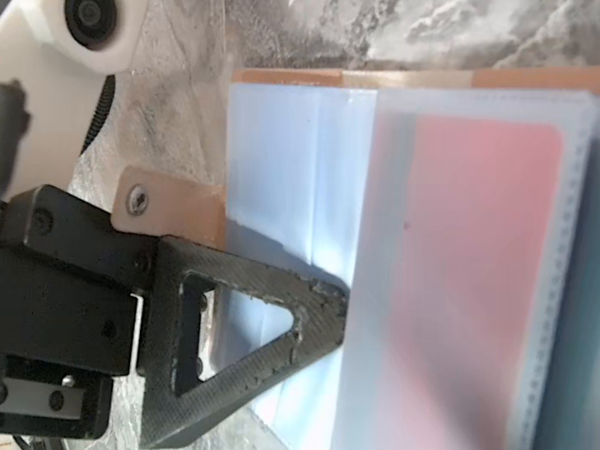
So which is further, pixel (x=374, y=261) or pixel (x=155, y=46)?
Pixel (x=155, y=46).
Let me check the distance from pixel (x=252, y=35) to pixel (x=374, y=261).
~4.0 inches.
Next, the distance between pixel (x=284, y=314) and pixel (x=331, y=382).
~1.0 inches.
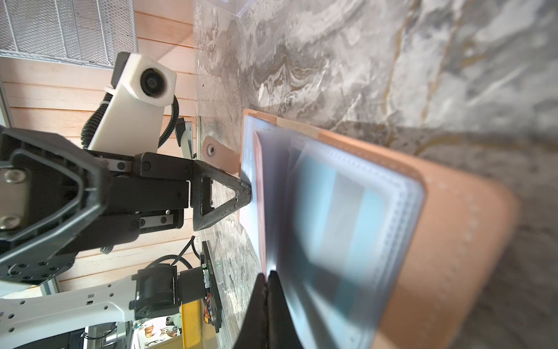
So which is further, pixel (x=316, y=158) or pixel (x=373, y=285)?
Pixel (x=316, y=158).
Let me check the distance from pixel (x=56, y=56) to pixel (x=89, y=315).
~19.4 inches.
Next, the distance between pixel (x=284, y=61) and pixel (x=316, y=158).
~2.4 inches.
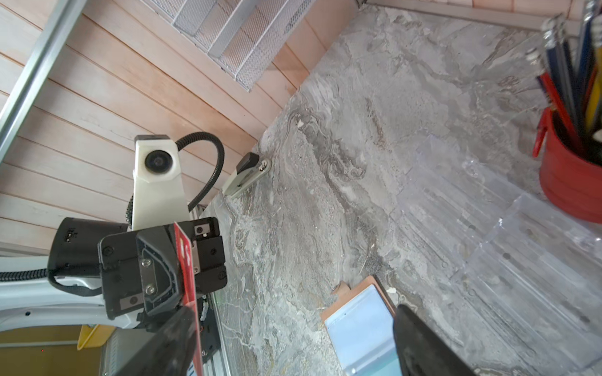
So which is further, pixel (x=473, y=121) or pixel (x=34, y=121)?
Pixel (x=34, y=121).
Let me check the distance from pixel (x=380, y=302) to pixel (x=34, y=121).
~28.8 inches.
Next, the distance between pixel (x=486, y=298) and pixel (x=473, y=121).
~8.6 inches.
